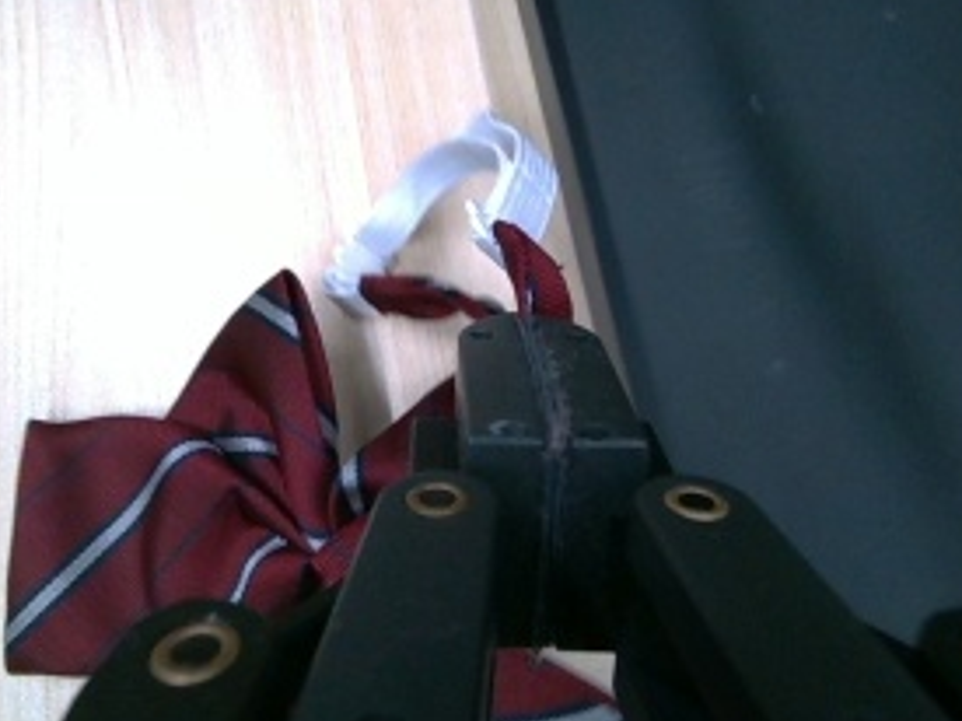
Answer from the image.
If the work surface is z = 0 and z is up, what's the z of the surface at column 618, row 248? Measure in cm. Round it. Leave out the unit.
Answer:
0
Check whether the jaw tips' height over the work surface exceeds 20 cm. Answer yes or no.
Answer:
no
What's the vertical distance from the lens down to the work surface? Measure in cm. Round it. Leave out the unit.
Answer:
20
